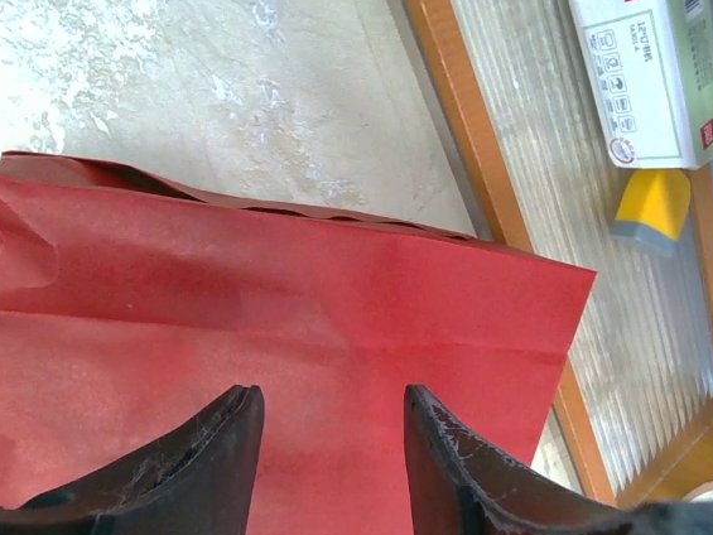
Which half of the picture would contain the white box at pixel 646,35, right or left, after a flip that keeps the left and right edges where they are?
right
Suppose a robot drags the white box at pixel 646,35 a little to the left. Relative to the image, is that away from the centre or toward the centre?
toward the centre
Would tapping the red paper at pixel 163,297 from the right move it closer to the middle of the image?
no
